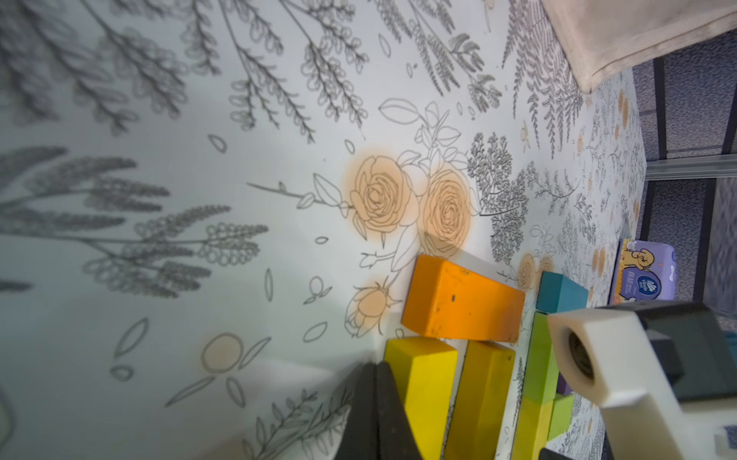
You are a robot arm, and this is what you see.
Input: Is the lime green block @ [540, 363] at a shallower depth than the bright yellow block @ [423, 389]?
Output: no
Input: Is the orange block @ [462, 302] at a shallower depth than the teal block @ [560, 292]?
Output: yes
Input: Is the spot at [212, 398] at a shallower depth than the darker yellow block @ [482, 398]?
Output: yes
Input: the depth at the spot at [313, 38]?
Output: Roughly 7.4 centimeters from the viewpoint.
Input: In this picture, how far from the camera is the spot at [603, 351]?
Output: I'd say 10.0 centimeters.
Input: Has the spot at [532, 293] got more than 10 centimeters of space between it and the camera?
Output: yes
